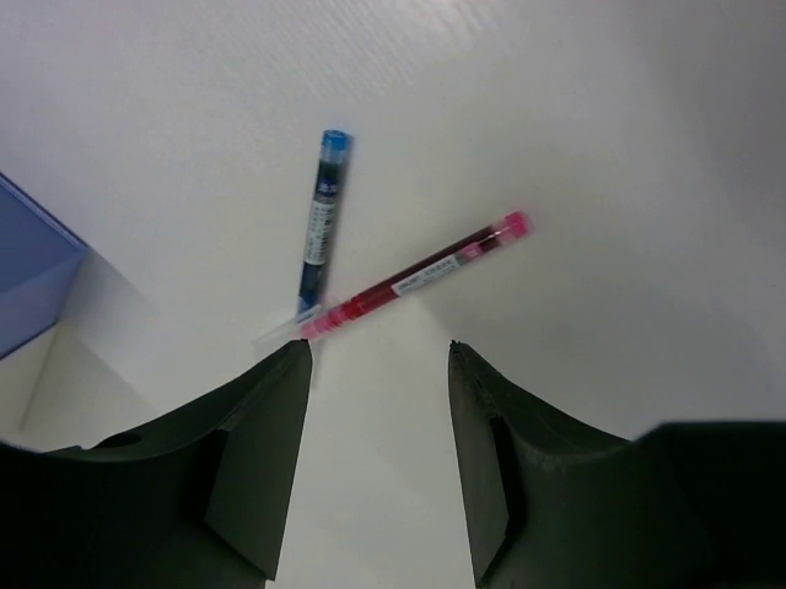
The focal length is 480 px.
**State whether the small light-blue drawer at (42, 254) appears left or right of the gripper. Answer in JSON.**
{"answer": "left"}

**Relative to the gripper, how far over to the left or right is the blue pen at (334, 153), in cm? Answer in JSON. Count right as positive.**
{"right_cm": -1.7}

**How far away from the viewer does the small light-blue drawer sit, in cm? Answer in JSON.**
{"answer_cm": 24.3}

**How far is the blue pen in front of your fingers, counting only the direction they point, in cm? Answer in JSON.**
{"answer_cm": 8.1}

